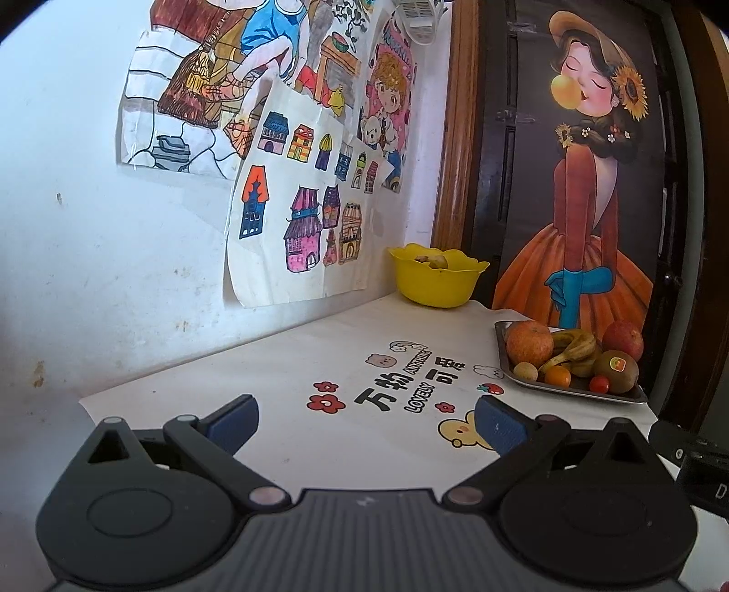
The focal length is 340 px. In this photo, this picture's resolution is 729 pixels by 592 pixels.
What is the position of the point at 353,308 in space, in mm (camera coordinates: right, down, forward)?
(-23, -17, 615)

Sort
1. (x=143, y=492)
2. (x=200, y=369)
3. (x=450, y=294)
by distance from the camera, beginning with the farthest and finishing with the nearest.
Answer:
(x=450, y=294) → (x=200, y=369) → (x=143, y=492)

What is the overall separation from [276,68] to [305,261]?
0.26m

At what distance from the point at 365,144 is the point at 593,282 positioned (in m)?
0.88

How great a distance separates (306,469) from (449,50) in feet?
3.32

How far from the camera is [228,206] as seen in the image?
1.011ft

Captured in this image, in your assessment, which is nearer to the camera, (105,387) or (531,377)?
(105,387)

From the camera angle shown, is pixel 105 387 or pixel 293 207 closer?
pixel 105 387

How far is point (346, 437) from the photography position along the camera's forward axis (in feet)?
0.77

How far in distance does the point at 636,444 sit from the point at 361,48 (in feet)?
2.04

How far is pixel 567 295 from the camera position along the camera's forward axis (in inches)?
38.11

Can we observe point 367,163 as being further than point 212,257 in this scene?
Yes

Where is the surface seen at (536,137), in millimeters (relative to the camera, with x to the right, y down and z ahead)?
(551, -580, 879)

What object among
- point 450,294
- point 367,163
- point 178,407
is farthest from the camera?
point 450,294

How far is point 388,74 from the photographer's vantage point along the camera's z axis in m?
0.55

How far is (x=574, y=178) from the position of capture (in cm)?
87.9

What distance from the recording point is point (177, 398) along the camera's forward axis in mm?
233

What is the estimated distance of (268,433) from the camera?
22.2cm

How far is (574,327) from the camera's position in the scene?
38.74 inches

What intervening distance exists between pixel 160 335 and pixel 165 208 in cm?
11.3

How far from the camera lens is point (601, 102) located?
78.2cm

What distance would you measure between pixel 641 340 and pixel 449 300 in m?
0.40

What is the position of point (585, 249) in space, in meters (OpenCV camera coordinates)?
(0.716, -0.222, 0.921)
